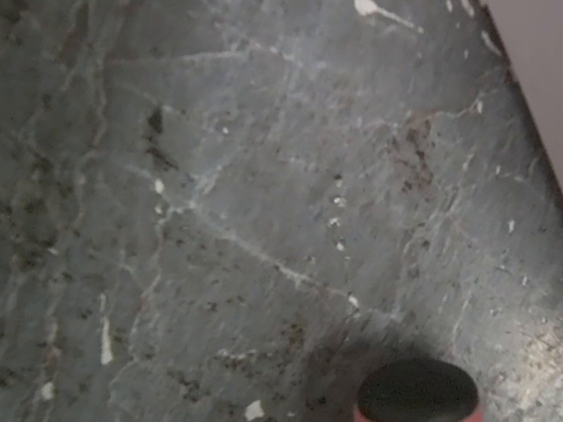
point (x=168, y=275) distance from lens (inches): 4
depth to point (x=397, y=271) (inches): 3
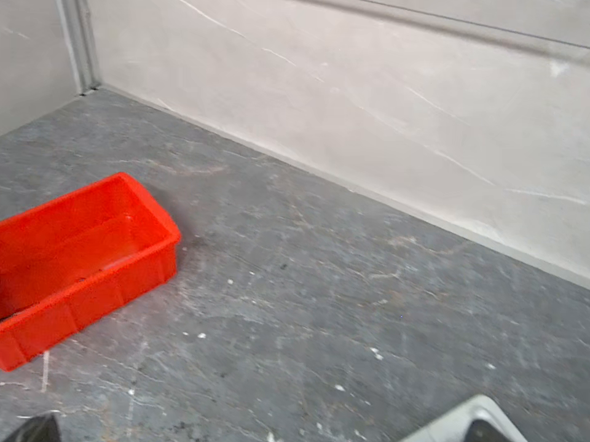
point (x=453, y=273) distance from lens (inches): 19
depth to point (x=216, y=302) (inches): 17
